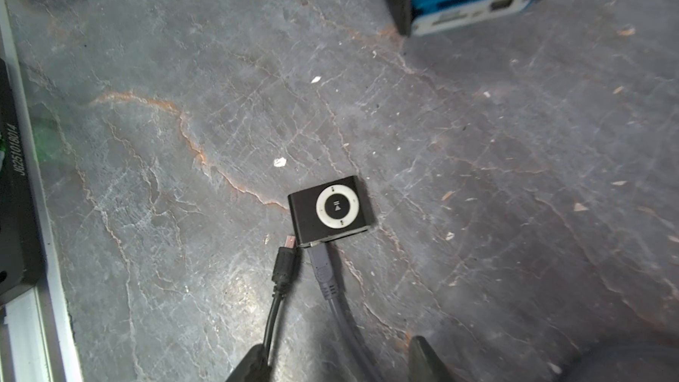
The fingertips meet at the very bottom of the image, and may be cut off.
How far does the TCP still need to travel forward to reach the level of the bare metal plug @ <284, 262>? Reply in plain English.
Depth-wise, along the approach, the bare metal plug @ <284, 262> lies in front of the fingers by 50 mm.
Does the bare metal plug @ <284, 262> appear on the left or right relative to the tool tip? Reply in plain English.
To bring the tool in line with the bare metal plug @ <284, 262>, nudge it left.
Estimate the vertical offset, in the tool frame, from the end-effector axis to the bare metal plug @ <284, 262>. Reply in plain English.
The up/down move of the end effector in its own frame that lines it up with the bare metal plug @ <284, 262> is 8 mm up.
